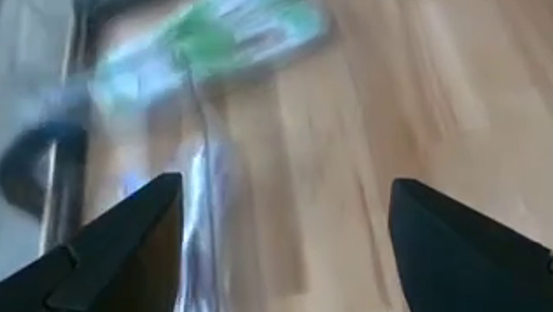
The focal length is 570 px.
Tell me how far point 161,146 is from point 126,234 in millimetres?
398

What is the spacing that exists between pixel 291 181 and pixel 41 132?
22.4 cm

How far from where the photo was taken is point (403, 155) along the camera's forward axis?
0.386 metres

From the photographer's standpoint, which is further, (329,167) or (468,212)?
(329,167)

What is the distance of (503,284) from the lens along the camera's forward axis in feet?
0.237

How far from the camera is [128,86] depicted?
0.464 metres

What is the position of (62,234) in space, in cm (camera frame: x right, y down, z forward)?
(-17.3, 6.2, 45.0)

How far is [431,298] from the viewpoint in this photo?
9.2 centimetres

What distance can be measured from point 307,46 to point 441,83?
115 mm

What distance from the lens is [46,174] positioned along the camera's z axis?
0.482 m

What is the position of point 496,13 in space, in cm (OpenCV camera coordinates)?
(15.7, -10.3, 40.9)

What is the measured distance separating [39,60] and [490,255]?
0.470 m

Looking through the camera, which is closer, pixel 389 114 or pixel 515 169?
pixel 515 169

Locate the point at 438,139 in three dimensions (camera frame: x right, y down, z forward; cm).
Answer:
(10.6, -1.2, 38.2)

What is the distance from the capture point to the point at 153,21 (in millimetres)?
551

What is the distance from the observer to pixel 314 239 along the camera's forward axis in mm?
383

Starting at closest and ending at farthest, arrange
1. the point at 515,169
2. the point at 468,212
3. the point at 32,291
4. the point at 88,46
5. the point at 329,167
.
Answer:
the point at 32,291 → the point at 468,212 → the point at 515,169 → the point at 329,167 → the point at 88,46

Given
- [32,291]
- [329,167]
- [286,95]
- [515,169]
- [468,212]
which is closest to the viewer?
[32,291]

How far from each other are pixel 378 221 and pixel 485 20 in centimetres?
16.7

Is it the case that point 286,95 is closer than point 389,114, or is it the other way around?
point 389,114

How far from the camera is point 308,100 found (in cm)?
43.8

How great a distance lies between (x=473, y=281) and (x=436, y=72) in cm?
34.6

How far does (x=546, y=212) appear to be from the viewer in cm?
33.5
